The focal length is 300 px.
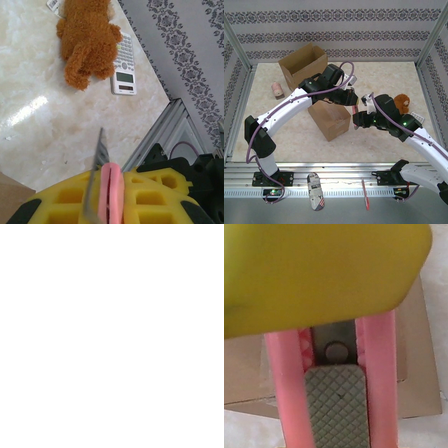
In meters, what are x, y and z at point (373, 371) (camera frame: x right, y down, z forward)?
(0.009, 0.008, 0.071)

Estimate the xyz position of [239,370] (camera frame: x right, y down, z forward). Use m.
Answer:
(-0.063, 0.023, 0.198)

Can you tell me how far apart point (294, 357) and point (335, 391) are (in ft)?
0.041

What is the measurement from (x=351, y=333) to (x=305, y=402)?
0.80 inches

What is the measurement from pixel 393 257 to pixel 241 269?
0.95 inches

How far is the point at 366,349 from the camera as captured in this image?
7.0cm

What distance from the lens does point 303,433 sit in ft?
0.246

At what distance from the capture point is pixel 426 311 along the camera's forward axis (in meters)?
0.328

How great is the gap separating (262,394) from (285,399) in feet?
0.381

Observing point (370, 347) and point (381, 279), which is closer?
point (381, 279)

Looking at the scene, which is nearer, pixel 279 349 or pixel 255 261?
pixel 255 261

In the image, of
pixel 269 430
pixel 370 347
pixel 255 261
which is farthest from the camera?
pixel 269 430

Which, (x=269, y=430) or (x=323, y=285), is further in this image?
(x=269, y=430)

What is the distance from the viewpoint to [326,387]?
0.071 metres

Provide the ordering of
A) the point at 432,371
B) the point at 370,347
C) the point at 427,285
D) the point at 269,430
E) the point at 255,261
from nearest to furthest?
1. the point at 255,261
2. the point at 370,347
3. the point at 432,371
4. the point at 427,285
5. the point at 269,430

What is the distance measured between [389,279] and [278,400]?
43 millimetres

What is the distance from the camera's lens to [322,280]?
1.61 inches

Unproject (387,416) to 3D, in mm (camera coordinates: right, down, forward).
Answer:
(12, 20, 72)

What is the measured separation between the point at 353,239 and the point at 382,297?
0.044 feet

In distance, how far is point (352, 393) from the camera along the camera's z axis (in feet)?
0.232

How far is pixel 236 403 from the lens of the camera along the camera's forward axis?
0.632ft

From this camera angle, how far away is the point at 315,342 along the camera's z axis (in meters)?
0.074

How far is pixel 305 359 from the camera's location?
7.2cm
